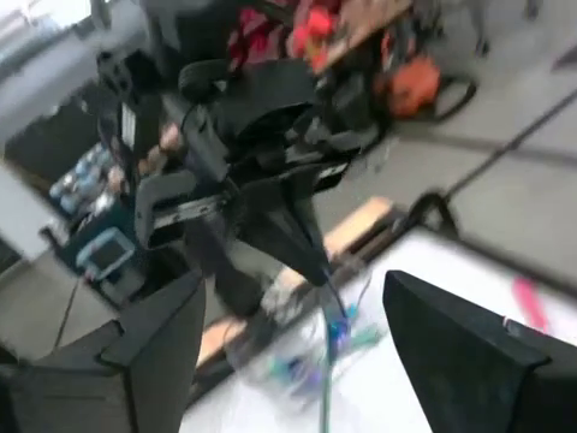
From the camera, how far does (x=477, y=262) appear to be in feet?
2.169

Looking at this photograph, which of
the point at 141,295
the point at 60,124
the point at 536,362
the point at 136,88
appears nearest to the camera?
the point at 536,362

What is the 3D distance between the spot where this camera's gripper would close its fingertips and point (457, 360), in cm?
4.6

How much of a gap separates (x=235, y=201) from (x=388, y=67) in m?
3.161

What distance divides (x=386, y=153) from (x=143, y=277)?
205.1 cm

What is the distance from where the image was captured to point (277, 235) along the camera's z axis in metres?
0.264

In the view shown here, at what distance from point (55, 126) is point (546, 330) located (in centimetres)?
448.5

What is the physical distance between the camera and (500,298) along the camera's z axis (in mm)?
590

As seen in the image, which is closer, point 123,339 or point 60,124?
point 123,339

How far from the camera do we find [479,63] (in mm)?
3345

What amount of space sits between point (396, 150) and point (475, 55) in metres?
1.313

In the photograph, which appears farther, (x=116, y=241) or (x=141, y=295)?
(x=141, y=295)

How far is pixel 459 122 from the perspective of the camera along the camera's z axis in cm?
278.7

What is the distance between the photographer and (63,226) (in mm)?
2540

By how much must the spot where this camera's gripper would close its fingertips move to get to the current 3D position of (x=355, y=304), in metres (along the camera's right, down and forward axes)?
(0.120, 0.144, 0.618)

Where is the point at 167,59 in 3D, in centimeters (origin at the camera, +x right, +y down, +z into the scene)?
(-8.2, -10.7, 25.7)

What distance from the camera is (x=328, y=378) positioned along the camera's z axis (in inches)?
24.82

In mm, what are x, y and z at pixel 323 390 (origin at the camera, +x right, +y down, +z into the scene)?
(54, 275, 617)

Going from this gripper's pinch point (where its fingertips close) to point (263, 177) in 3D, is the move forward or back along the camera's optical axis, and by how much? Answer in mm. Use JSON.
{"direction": "forward", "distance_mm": 152}

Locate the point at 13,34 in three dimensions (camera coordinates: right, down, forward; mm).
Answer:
(-2736, -1816, 3619)

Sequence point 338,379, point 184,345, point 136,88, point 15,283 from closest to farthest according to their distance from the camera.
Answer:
point 184,345 < point 136,88 < point 338,379 < point 15,283

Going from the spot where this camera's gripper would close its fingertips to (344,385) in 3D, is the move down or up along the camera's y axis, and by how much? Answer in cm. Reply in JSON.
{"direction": "down", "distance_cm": 24.2}

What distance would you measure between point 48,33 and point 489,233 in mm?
4396

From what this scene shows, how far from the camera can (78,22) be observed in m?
4.020

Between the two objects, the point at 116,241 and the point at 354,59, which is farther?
the point at 354,59

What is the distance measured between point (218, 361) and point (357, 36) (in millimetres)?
2849

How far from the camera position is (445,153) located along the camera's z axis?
2586 mm
